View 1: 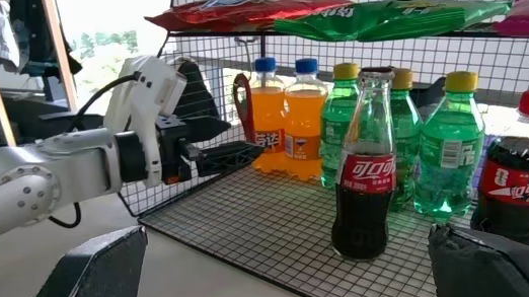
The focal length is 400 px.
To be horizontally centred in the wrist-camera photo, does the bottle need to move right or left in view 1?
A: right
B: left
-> B
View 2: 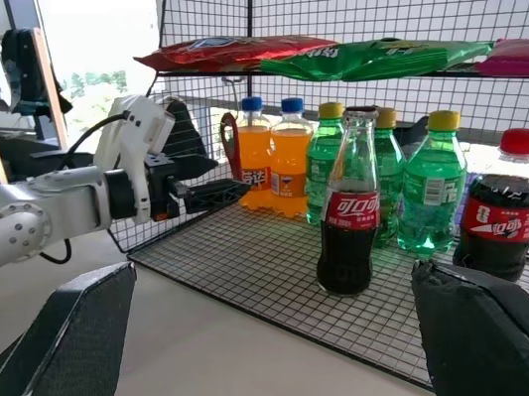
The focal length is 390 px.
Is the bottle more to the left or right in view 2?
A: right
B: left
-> A
